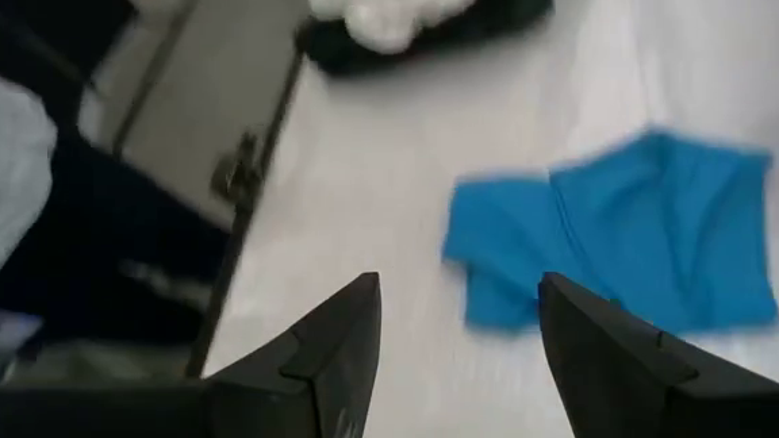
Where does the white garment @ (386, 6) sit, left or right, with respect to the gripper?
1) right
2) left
2)
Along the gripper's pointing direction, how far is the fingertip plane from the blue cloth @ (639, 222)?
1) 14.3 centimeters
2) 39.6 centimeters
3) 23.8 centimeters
3)
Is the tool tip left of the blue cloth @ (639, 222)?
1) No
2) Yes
2)
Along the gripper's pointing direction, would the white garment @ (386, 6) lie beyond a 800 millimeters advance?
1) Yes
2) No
2)
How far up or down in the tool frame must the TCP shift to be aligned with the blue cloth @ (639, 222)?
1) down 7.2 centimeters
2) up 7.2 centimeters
1)
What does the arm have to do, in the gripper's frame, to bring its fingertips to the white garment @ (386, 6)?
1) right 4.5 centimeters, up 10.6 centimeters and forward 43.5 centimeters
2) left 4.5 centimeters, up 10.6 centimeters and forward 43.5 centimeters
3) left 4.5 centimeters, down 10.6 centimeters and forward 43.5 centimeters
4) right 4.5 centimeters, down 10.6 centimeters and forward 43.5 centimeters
2)
